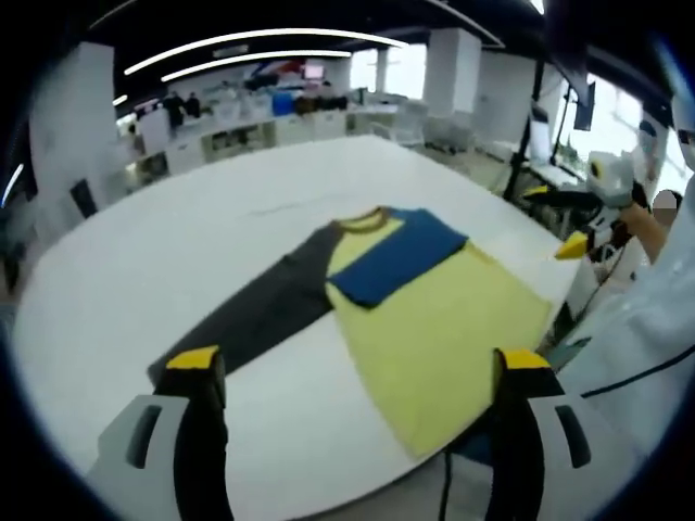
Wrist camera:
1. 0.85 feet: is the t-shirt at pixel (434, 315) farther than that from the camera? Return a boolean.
True
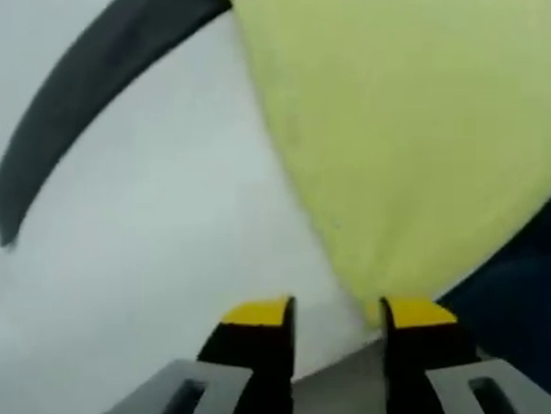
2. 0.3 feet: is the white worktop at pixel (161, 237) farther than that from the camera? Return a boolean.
True
